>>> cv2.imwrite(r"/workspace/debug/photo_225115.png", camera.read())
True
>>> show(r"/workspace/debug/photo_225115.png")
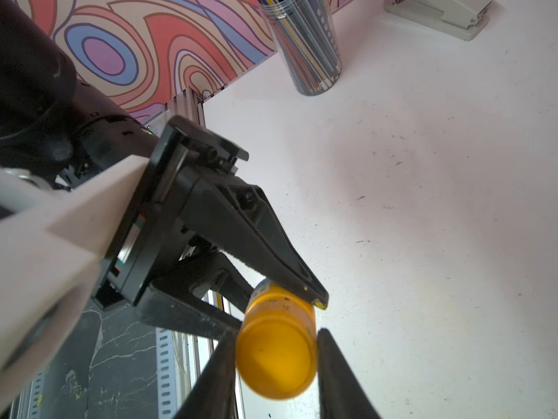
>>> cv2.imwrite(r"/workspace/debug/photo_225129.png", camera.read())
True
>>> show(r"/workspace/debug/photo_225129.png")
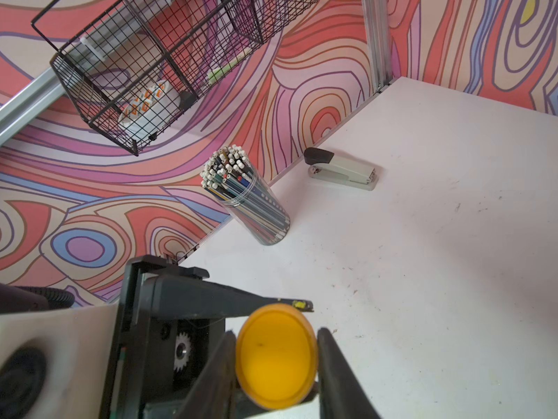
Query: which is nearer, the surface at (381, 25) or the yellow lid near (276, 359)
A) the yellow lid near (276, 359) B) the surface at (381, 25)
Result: A
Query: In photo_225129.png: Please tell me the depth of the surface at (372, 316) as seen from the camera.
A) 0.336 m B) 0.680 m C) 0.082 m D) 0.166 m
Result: A
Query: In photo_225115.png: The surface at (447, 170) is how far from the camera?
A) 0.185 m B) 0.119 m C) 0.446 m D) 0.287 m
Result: D
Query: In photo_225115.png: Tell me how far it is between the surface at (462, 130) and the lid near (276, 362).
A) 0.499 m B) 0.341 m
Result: B
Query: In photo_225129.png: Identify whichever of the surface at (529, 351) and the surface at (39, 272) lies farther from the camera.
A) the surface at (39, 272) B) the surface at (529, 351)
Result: A
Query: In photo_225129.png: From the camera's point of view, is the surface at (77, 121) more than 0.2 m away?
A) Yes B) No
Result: A
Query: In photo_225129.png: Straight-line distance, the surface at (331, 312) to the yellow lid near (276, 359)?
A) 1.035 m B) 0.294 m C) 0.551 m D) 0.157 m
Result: B
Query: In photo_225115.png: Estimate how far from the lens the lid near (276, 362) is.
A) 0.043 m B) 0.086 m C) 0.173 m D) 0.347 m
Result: B
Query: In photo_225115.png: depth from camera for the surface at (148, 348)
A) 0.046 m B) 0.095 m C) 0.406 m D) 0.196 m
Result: C
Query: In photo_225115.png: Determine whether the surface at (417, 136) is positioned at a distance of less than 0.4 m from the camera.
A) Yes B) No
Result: A
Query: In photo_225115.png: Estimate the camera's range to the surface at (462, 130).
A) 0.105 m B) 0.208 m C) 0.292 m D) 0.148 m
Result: C
